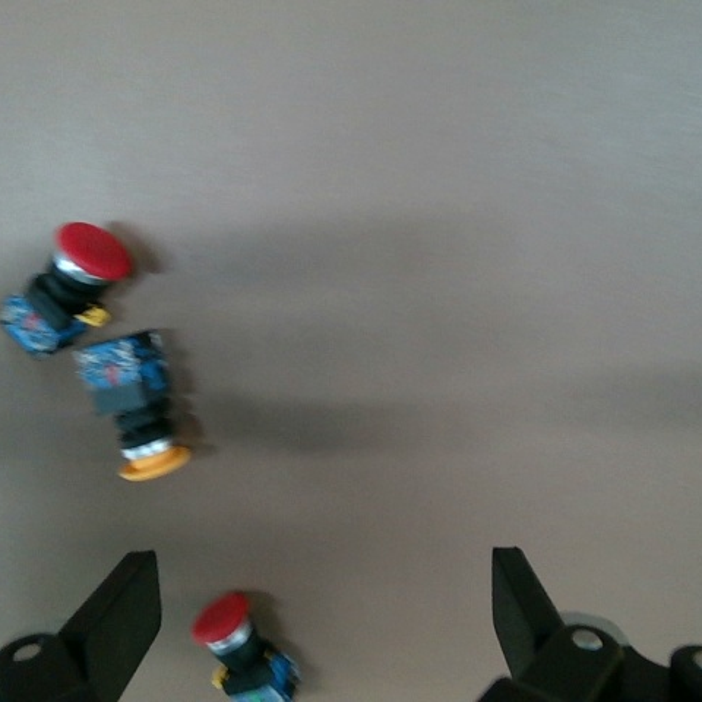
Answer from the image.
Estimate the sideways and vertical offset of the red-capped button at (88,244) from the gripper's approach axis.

Go 13.0 centimeters left and 10.0 centimeters up.

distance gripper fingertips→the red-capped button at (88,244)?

The red-capped button at (88,244) is 21.6 centimeters away.

